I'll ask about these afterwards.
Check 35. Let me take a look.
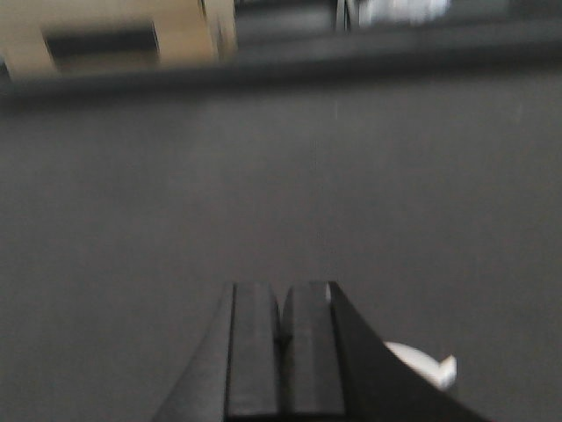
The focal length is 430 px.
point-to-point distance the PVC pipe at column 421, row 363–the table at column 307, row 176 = 32.9 cm.
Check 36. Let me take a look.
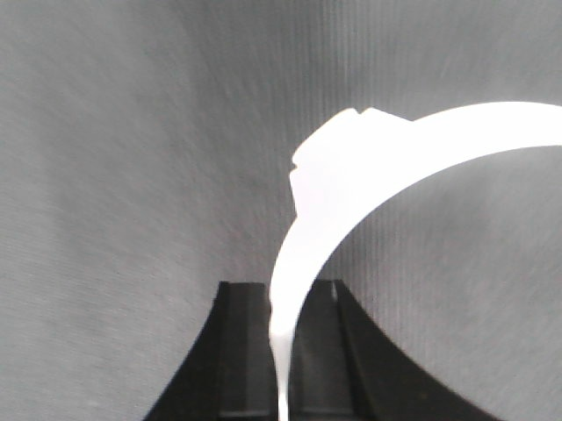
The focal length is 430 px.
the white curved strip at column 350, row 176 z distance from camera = 10.1 cm.
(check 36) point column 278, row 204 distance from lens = 18.1 cm.
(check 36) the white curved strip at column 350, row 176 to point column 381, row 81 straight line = 8.5 cm.
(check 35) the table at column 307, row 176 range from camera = 66.9 cm.
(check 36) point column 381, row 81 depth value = 17.2 cm.
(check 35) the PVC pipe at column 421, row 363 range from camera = 41.6 cm.
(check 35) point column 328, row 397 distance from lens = 7.8 cm.
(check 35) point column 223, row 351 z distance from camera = 8.9 cm.
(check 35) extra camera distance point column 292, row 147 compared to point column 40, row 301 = 20.1 cm.
